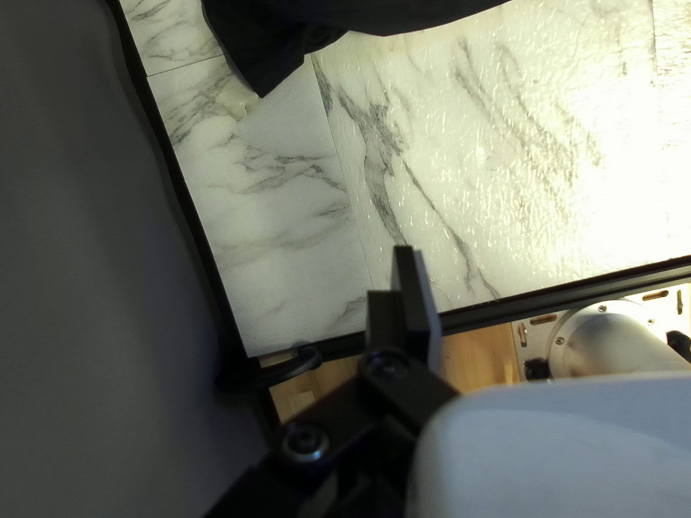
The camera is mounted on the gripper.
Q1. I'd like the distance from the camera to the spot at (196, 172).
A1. Its depth is about 52.8 cm.

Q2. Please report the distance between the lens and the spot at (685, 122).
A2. The spot at (685, 122) sits about 50.0 cm away.

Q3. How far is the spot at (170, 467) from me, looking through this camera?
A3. I'd estimate 44.5 cm.

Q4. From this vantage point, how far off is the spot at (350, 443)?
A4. Approximately 9.7 cm.

